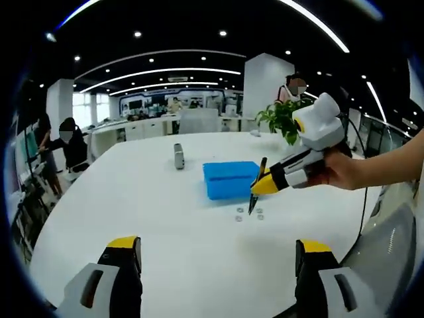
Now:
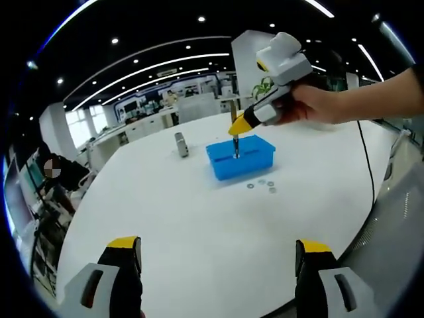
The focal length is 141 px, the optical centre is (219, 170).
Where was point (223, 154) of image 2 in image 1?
[218, 174]
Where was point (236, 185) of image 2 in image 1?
[227, 206]
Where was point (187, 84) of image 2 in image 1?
[193, 95]
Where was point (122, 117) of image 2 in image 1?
[124, 113]
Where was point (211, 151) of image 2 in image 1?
[207, 169]
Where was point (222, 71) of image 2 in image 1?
[230, 89]
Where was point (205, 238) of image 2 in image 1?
[190, 253]
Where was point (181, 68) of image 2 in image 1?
[192, 78]
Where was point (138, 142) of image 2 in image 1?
[136, 142]
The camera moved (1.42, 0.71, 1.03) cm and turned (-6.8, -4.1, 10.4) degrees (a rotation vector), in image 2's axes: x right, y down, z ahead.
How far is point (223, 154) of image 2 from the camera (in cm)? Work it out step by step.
Match in image 1: (218, 174)
Lens distortion: small
With the camera's turn undone = (218, 174) rotated by (6.8, 4.1, -10.4) degrees = (227, 157)
Parallax in x = 227 − 223 = 4 px, too small to triangulate
Estimated depth ≈ 43.2 cm
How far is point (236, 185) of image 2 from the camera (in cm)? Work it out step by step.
Match in image 1: (227, 206)
Lens distortion: small
With the camera's turn undone = (227, 206) rotated by (6.8, 4.1, -10.4) degrees = (242, 186)
Parallax in x = 242 − 236 = 6 px, too small to triangulate
Estimated depth ≈ 32.5 cm
